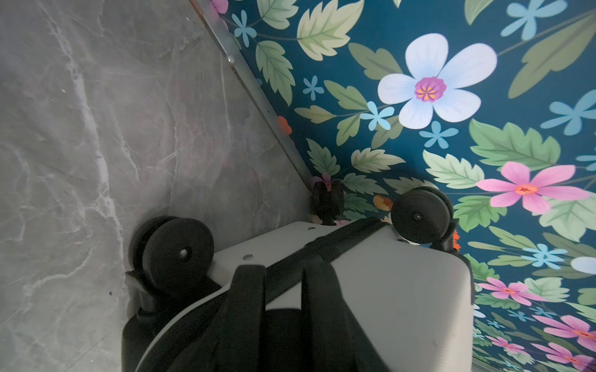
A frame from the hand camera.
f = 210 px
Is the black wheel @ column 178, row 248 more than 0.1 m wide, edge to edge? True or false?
false

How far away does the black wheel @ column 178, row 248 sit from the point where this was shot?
approx. 18.1 cm

